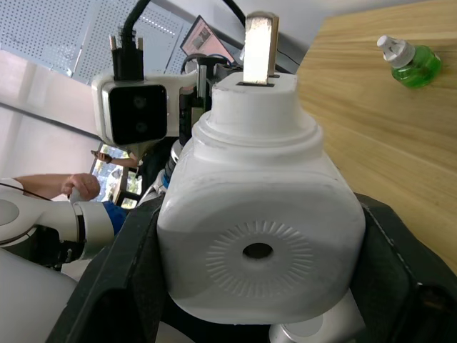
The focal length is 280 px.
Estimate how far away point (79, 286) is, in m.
0.060
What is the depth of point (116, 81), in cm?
18.4
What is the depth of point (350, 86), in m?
0.438
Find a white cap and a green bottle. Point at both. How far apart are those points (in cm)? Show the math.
White cap: at (398, 51), depth ≈ 32.2 cm
Green bottle: at (416, 64), depth ≈ 32.1 cm
Gap across the image ≈ 2.6 cm
Depth gap = 32.2 - 32.1 = 0.1 cm
Total distance = √(gap across the image² + depth gap²) = √(2.6² + 0.1²) = 2.6 cm
